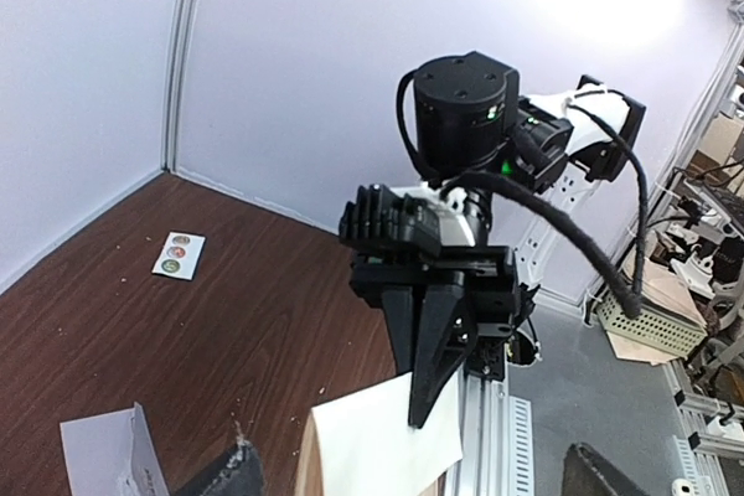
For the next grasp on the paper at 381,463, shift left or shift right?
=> left
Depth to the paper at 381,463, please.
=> 17.4 cm
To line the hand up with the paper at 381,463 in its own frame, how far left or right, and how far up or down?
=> 1.4 cm to the left and 7.2 cm down
